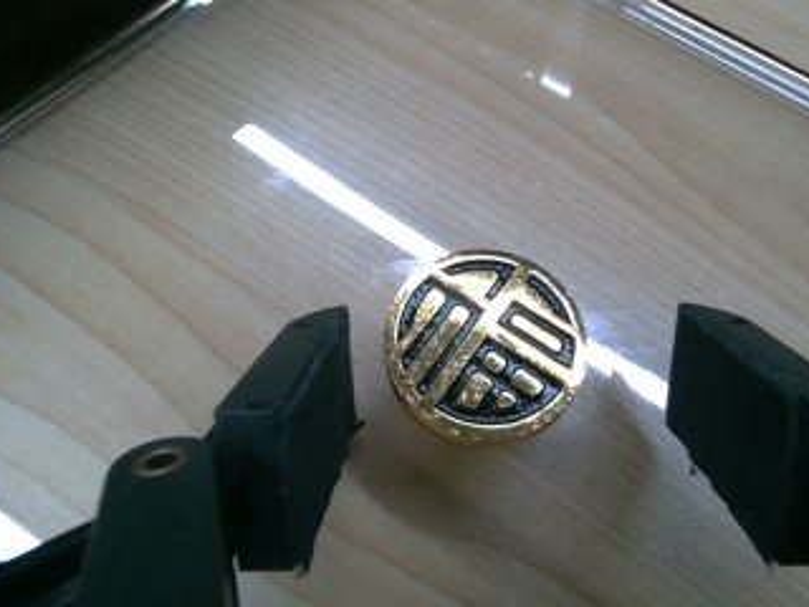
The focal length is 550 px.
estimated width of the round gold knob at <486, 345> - 1.6 inches.
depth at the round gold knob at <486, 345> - 4.4 inches.
